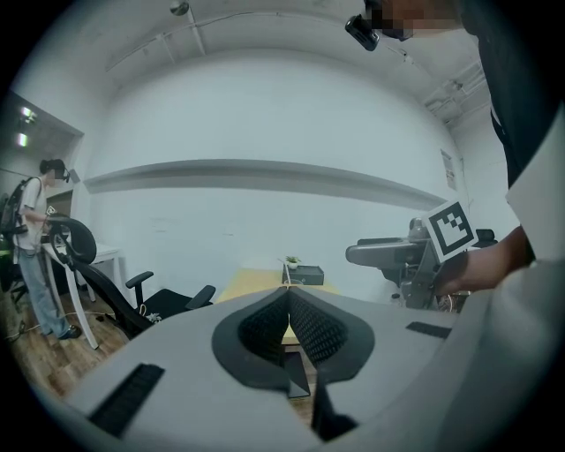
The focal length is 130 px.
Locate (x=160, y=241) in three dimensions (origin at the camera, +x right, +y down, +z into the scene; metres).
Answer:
(-1.029, 0.139, 0.868)

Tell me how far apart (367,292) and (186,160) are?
1840mm

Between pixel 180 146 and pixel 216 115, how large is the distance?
0.354 meters

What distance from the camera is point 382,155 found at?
2.953 ft

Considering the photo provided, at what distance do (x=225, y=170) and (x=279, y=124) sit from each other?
0.529 metres

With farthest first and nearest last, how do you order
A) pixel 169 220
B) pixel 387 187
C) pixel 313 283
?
pixel 387 187, pixel 169 220, pixel 313 283

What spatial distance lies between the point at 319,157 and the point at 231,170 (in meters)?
0.650

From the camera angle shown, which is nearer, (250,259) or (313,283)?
(313,283)

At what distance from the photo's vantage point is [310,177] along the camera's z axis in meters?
1.003

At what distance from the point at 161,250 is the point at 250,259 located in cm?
77.0

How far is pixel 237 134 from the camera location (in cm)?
78.6

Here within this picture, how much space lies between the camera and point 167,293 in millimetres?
812

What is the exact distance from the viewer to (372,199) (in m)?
1.061

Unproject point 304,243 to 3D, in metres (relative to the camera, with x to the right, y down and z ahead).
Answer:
(0.151, 0.139, 0.987)

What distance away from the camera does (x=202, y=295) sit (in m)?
0.657

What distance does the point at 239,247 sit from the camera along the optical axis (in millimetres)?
938

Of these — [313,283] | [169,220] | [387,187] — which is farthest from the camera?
[387,187]

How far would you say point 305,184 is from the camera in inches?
39.29

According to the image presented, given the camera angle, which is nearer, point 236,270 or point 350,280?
point 236,270

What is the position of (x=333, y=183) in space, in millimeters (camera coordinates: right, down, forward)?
(400, -340, 1023)

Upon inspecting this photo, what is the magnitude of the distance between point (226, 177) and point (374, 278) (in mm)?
1551

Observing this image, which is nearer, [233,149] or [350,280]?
[233,149]

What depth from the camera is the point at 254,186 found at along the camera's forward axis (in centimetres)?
95.8
